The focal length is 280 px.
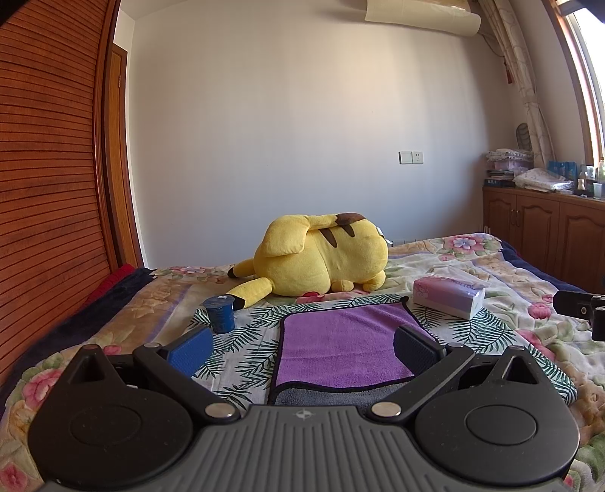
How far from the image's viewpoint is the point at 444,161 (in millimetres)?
1624

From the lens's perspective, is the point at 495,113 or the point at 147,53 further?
the point at 495,113

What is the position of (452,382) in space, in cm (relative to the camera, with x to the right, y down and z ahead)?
(4.5, 3.7, 7.2)

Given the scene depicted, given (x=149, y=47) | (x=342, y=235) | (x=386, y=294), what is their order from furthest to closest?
1. (x=149, y=47)
2. (x=342, y=235)
3. (x=386, y=294)

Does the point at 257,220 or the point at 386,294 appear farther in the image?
the point at 257,220

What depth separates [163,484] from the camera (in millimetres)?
34

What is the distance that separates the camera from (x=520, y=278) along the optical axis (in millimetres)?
669

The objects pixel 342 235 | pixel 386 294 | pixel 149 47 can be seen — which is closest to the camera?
pixel 386 294

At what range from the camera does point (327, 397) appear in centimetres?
33.0

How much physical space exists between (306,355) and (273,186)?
1380mm

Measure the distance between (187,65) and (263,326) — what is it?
1.81 metres

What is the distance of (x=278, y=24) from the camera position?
1.36 meters

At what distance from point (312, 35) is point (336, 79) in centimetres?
37.9

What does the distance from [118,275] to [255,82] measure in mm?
1397

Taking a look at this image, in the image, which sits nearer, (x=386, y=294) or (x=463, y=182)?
(x=386, y=294)

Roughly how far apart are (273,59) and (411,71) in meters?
0.91

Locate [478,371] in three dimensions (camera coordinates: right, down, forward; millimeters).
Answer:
(61, 39, 80)

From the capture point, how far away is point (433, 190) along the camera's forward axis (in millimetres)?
1679

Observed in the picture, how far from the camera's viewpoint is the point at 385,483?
0.04 m

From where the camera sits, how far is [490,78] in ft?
4.66

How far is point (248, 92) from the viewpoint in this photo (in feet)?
4.92

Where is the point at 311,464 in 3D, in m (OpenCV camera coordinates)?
(0.001, 0.038, 0.043)

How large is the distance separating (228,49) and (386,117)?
1.13m
